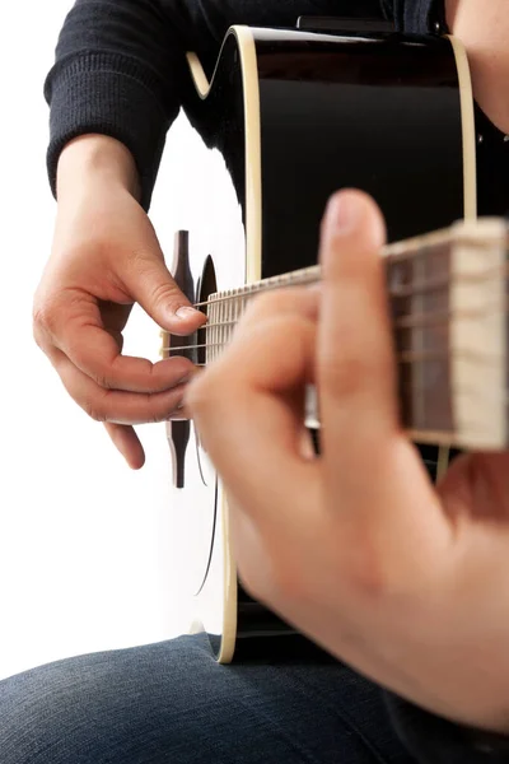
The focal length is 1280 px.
the acoustic guitar at x=274, y=226 depth (from camera)	25 inches
